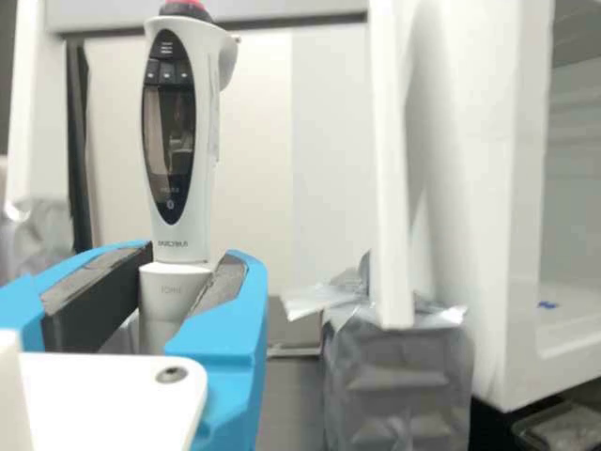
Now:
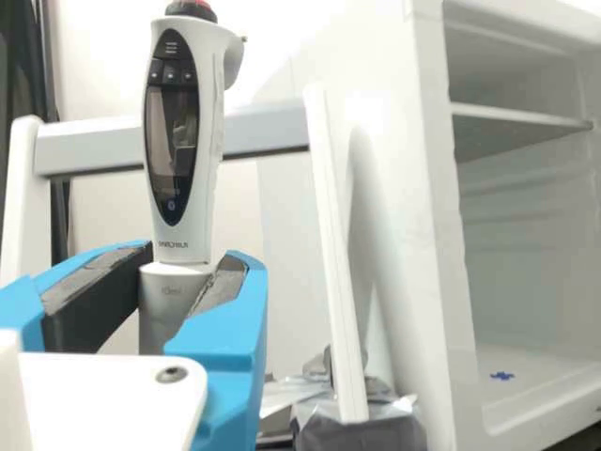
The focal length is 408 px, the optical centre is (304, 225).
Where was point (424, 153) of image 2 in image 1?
[515, 21]
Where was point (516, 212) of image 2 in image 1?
[582, 134]
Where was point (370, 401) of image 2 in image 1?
[415, 310]
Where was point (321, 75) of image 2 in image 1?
out of view
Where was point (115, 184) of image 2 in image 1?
[133, 96]
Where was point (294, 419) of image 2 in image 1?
[327, 323]
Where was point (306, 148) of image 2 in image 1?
[362, 20]
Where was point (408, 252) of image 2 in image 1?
[474, 149]
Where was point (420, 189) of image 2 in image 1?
[502, 68]
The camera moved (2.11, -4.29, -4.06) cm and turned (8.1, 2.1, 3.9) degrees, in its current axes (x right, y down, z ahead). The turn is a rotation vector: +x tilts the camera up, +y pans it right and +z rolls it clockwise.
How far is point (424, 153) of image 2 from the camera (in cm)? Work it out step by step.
In image 1: (515, 21)
Lens distortion: small
With the camera's turn undone = (515, 21) rotated by (-8.1, -2.1, -3.9) degrees = (473, 79)
Shift in y = 79 − 153 = -74 px
Pixels from centre = 79 − 225 = -146 px
Depth = (focal length × move down − pixels from centre × move ahead) / shift = (408 × (-4.29) − (-146) × (-4.06)) / (-74) = (-1750.32 − 592.76) / (-74) = -2343.08 / (-74) = 31.7 cm
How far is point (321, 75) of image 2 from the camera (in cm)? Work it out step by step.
In image 1: out of view, so can't triangulate
Depth ≈ 44.5 cm
